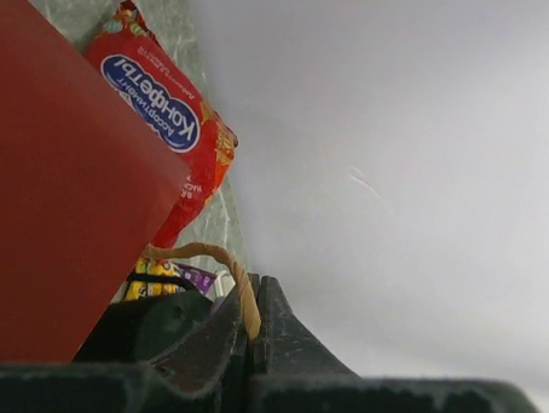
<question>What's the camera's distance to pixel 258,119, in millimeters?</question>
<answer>The camera is 753 mm from pixel 258,119.</answer>
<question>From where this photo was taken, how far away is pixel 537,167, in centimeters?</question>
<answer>Roughly 63.0 cm.</answer>
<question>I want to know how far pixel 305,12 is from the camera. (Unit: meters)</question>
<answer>Roughly 0.665 m from the viewpoint.</answer>
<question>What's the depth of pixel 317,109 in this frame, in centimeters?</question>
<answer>Around 71.1 cm.</answer>
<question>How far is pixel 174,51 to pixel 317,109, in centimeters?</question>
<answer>Best guess: 21.8 cm.</answer>
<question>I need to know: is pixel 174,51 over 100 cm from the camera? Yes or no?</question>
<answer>No</answer>
